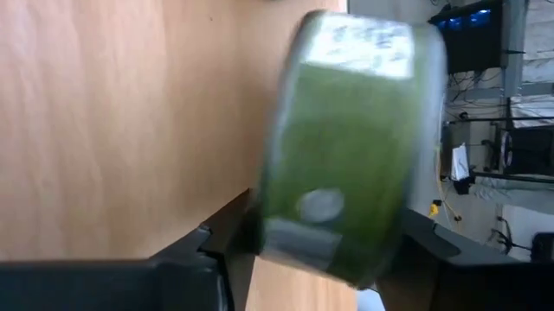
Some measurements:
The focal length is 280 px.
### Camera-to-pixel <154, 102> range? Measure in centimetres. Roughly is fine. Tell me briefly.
The depth of pixel <154, 102> is 10 cm.

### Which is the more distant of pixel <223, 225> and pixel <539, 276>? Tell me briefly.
When pixel <223, 225> and pixel <539, 276> are compared by camera distance, the farther is pixel <223, 225>.

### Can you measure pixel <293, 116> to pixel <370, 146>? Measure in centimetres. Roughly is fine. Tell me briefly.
Pixel <293, 116> and pixel <370, 146> are 2 cm apart.

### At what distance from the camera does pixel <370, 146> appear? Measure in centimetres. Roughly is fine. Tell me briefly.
From the lens, pixel <370, 146> is about 7 cm away.

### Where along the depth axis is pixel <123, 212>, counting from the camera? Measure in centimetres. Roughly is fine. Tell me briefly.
Pixel <123, 212> lies at roughly 10 cm from the camera.

